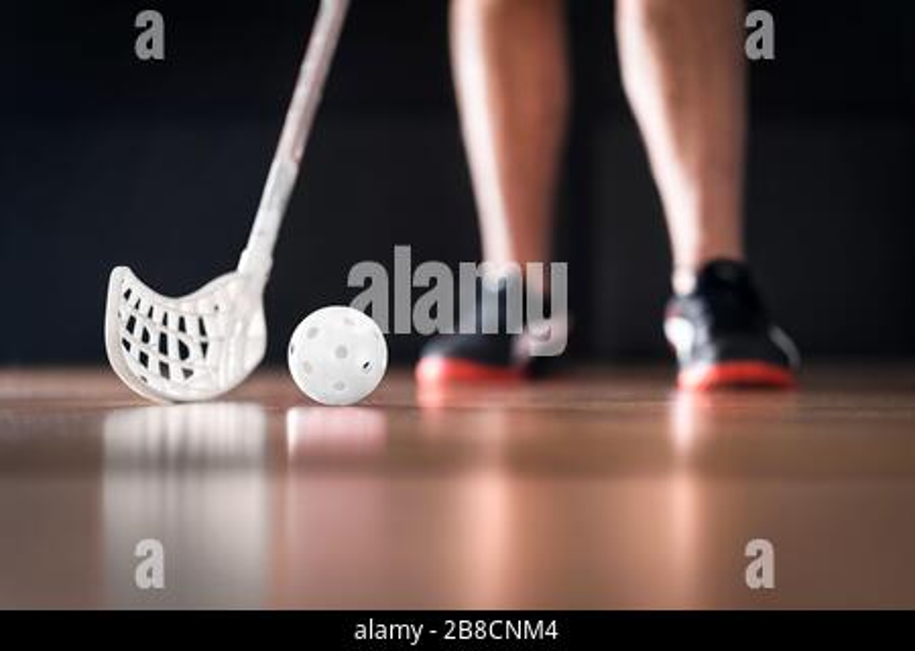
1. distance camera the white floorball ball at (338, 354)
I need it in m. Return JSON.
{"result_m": 1.703}
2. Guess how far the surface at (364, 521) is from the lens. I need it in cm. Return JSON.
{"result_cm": 119.9}
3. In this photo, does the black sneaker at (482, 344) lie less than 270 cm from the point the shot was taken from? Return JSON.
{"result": true}
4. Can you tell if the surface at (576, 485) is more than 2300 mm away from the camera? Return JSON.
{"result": false}
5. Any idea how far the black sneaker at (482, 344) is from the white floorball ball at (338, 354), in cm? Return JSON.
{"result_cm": 39.6}
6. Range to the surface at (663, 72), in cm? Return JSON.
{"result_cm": 200.2}
